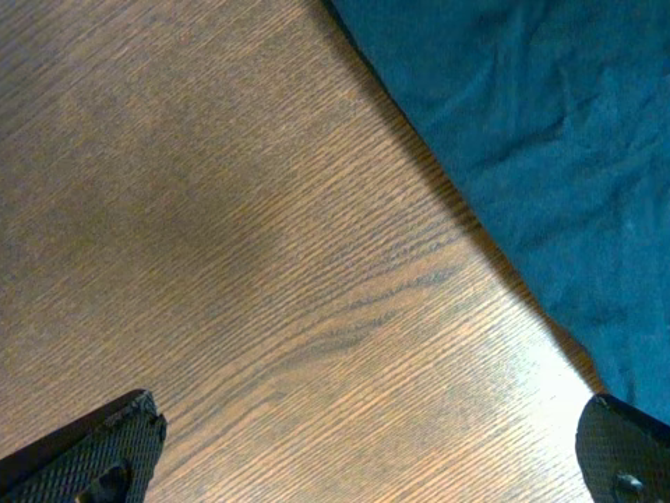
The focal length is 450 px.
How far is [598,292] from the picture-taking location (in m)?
0.18

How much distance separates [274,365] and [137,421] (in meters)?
0.13

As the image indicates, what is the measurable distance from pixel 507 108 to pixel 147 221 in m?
0.17

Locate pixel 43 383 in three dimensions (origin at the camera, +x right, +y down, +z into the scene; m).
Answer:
(-0.139, 0.063, 0.227)

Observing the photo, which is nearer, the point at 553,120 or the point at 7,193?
the point at 553,120

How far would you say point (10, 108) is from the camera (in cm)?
22.1

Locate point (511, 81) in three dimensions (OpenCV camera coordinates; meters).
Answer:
(0.073, -0.070, 0.180)

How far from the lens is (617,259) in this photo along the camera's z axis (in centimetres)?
18.3

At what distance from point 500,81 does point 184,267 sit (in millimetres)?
162

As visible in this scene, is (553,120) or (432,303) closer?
(553,120)

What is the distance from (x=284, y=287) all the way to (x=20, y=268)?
0.414 feet

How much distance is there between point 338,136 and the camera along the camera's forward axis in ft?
0.68

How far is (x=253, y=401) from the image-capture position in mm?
218

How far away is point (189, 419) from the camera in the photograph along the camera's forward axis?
0.22m

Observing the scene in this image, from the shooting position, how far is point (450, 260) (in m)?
0.21

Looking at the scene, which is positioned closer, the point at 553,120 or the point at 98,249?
the point at 553,120

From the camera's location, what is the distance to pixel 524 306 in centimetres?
20.3

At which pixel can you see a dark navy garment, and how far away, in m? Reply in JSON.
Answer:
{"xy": [626, 182], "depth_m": 0.179}
